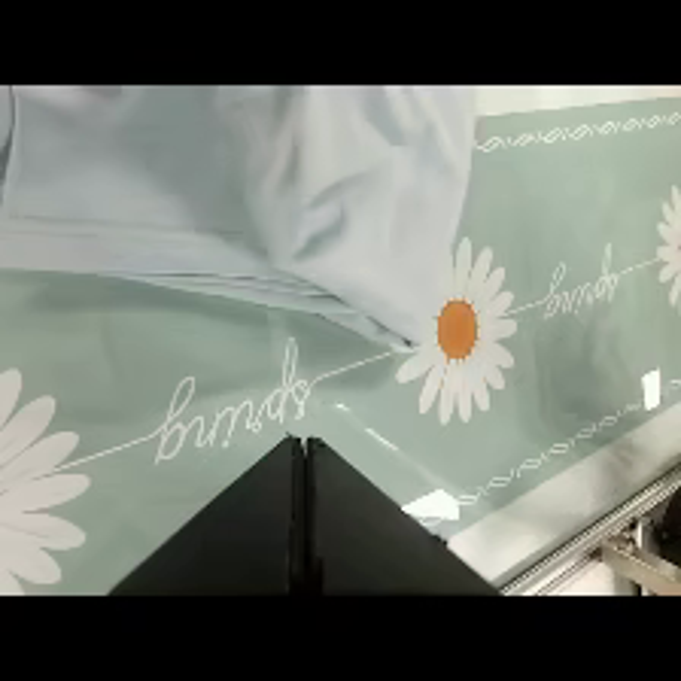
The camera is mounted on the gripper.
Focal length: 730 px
Which is farther out, pixel (144, 439) or pixel (320, 162)?

pixel (320, 162)

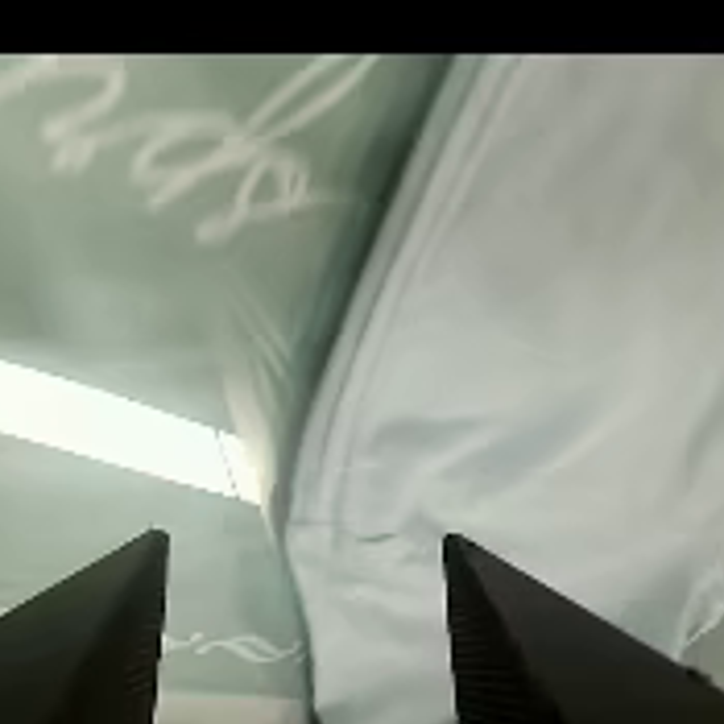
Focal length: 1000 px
Which is farther out, pixel (490, 142) or pixel (697, 390)?

pixel (697, 390)

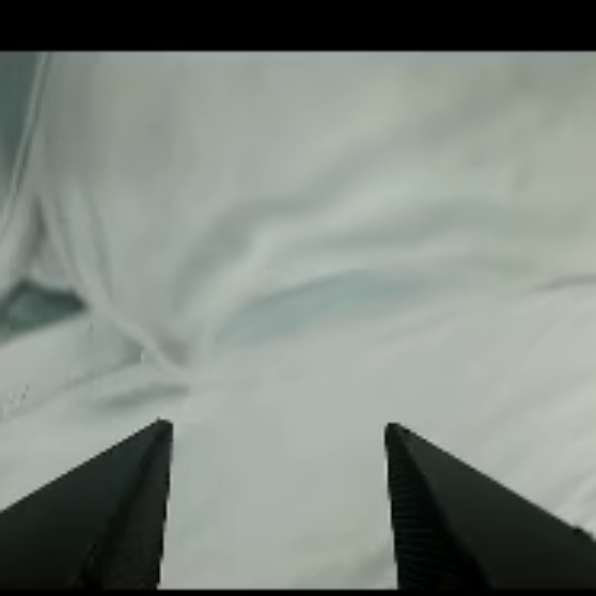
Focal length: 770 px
Which is farther out, pixel (488, 270) or pixel (88, 171)?

pixel (488, 270)

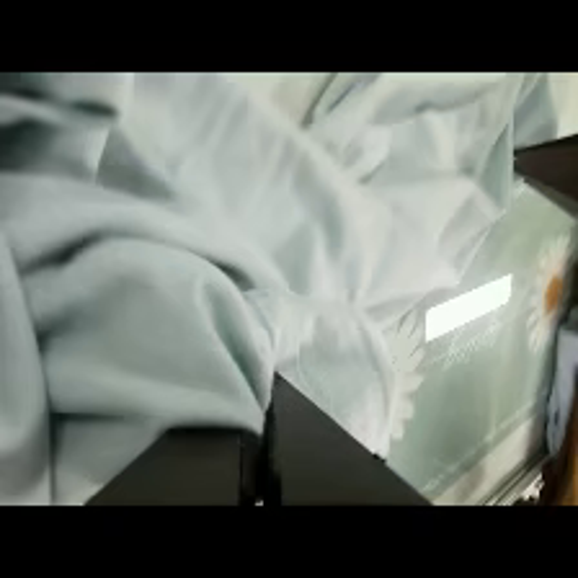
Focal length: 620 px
Which is farther out, pixel (419, 156) or pixel (411, 468)?

pixel (411, 468)

